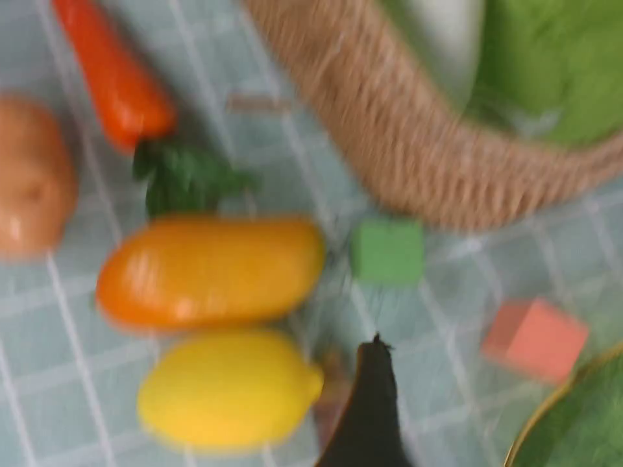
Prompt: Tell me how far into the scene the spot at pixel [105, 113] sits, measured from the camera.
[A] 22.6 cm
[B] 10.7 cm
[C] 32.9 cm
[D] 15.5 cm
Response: C

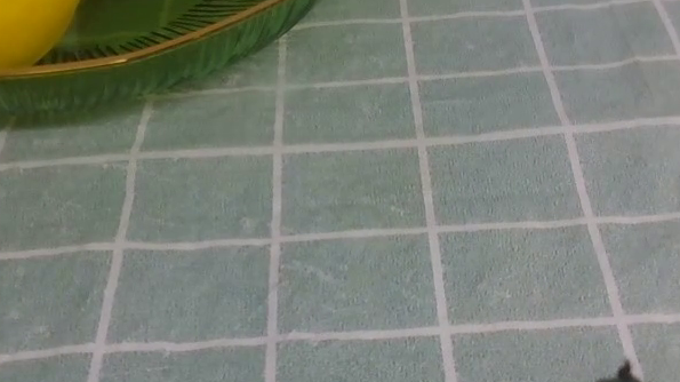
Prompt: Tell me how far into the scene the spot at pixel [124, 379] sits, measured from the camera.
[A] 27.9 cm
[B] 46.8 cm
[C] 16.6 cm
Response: A

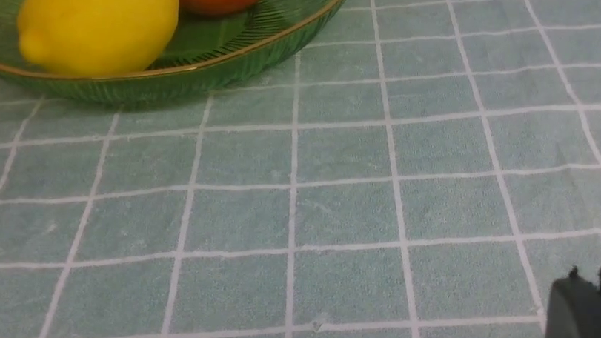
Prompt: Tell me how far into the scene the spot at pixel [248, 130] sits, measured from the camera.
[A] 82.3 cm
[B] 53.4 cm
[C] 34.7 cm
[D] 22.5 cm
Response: C

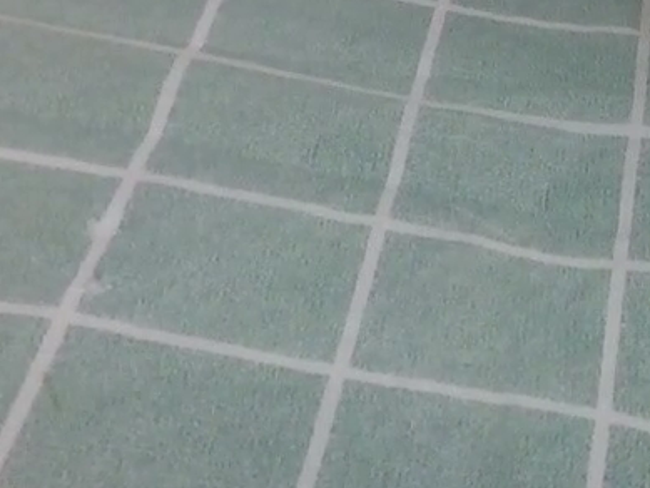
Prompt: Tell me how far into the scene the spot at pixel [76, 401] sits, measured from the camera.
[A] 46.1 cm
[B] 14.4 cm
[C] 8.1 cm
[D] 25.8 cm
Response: D

